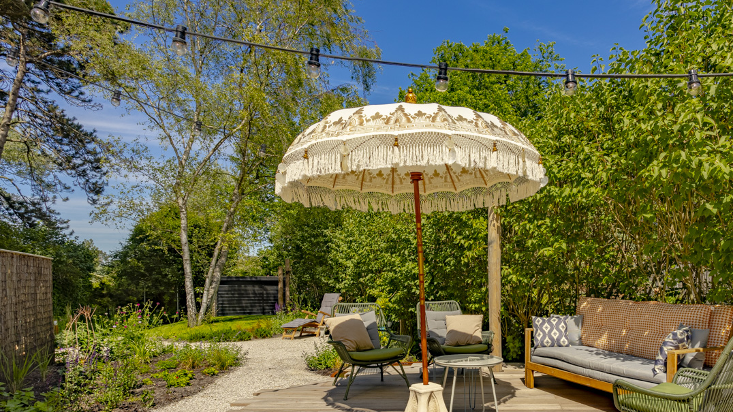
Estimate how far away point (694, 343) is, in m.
4.02
